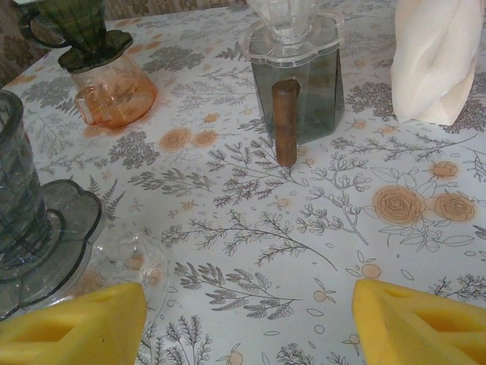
> How far must the end effector move forward until its tips are level with the flowered table cover at (270, 243)?
13.7 cm.
> Which way and how far, on each of its three axes, should the hand travel to reach the wooden handle at (285, 90)?
Right by 3.1 cm, then up by 3.9 cm, then forward by 16.6 cm.
> Am I to the right of the flowered table cover at (270, 243), meaning I should slide left?
No.
